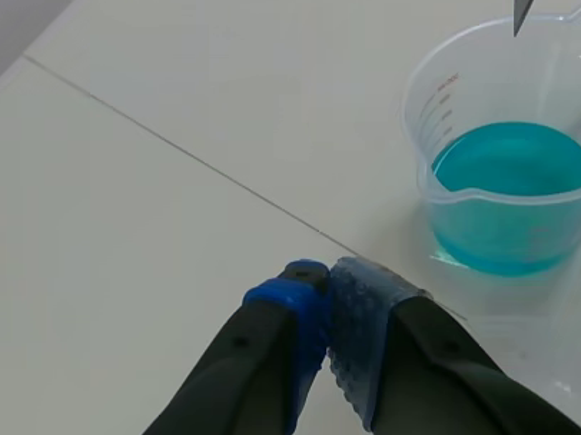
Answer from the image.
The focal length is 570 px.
Of the spot at pixel 531,411 and the spot at pixel 142,296, the more remote from the camera is the spot at pixel 142,296.
The distance from the camera to the cream counter near 103,198 is 37.2 centimeters.
The difference in camera distance, the spot at pixel 102,113 minus the spot at pixel 447,291, is 13.0 centimeters.
In the real scene, the cream counter near 103,198 and the spot at pixel 464,239 are separated by 23.5 centimeters, point to point.
The z-distance from the camera to the spot at pixel 179,311 is 31.6 centimeters.
The spot at pixel 531,411 lies at a distance from the spot at pixel 447,291 of about 22.5 centimeters.
Of the spot at pixel 464,239 and the spot at pixel 59,288, the one with the larger depth is the spot at pixel 59,288.
